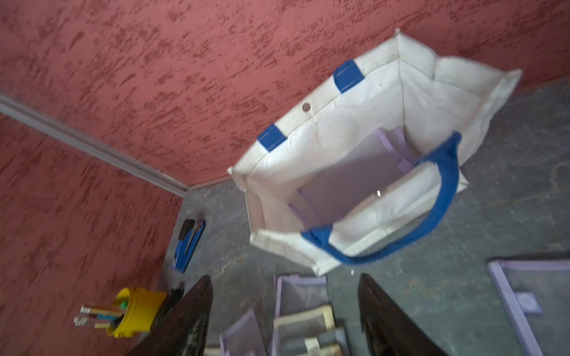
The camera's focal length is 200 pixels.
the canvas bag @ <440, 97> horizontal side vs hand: Right
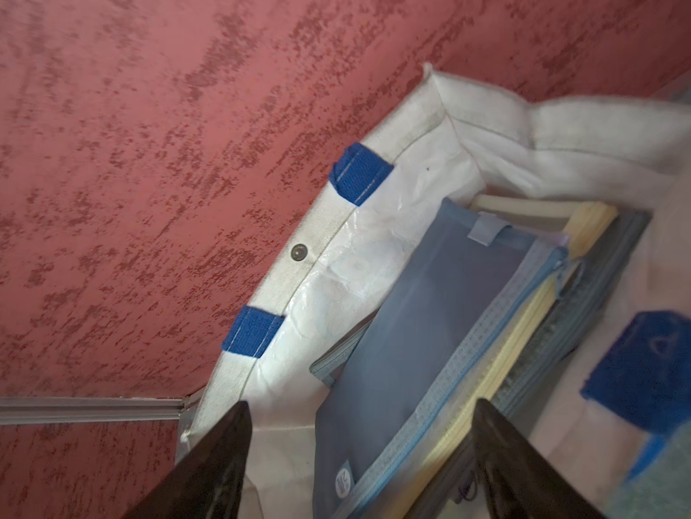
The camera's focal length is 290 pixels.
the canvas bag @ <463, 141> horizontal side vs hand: Right
